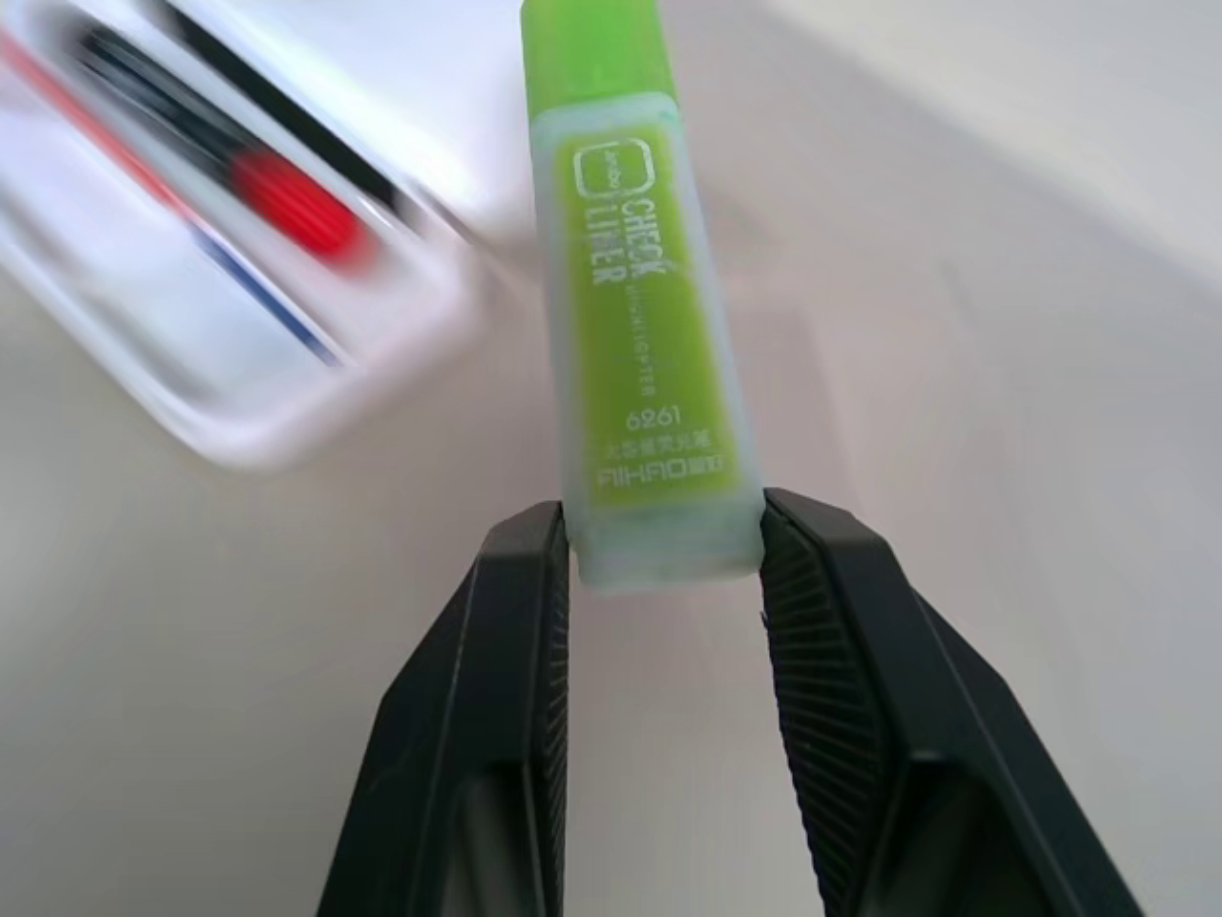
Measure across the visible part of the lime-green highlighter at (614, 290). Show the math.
Actual size ≈ 2.2 cm
Opposite edges: (550, 297), (715, 281)
Size in the image = √((715 − 550)² + (297 − 281)²) = 166 px
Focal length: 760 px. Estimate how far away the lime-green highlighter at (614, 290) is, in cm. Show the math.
Depth = focal length × actual size / size in the image = 760 × 2.2 / 166 = 10.1 cm
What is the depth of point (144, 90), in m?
0.197
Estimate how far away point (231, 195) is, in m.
0.192
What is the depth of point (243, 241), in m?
0.187
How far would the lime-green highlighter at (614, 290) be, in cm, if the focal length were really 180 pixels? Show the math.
Depth = focal length × actual size / size in the image = 180 × 2.2 / 166 = 2.4 cm
